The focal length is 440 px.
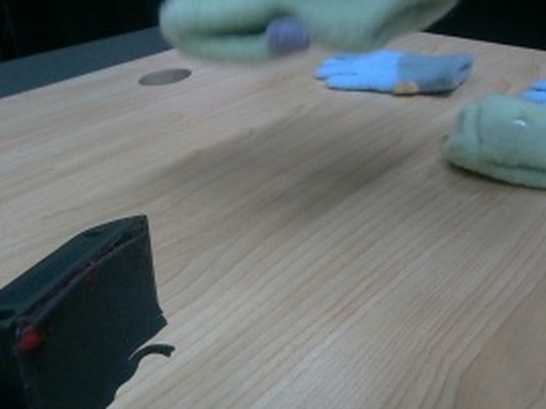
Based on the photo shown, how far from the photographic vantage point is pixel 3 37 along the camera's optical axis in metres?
1.583

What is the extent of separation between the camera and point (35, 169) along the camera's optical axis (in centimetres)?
30.7

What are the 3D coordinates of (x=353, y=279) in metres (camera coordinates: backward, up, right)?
(-0.181, -0.031, 0.034)

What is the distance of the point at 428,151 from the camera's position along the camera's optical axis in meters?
0.261

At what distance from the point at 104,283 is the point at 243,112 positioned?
28.1cm

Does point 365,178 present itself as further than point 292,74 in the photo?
No

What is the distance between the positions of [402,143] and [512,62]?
0.184 metres

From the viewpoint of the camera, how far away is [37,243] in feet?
0.775

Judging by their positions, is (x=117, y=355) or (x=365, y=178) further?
(x=365, y=178)

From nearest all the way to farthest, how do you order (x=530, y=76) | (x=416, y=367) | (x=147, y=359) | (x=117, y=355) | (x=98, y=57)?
1. (x=117, y=355)
2. (x=416, y=367)
3. (x=147, y=359)
4. (x=530, y=76)
5. (x=98, y=57)

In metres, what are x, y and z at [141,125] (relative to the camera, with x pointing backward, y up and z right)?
(-0.350, 0.060, -0.098)

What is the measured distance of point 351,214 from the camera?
21.9 cm

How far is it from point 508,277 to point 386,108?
0.595ft

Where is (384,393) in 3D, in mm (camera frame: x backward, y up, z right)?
(-136, -61, 36)

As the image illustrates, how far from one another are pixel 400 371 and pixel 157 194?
170mm

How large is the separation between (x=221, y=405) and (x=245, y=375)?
0.013 meters

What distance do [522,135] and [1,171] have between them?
0.320 m

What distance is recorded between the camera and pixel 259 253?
0.668 feet

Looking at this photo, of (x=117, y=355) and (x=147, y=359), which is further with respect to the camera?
(x=147, y=359)

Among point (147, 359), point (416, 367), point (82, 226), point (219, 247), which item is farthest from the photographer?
point (82, 226)

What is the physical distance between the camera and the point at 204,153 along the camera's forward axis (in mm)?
297

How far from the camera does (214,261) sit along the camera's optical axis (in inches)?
8.02

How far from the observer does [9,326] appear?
0.204 ft
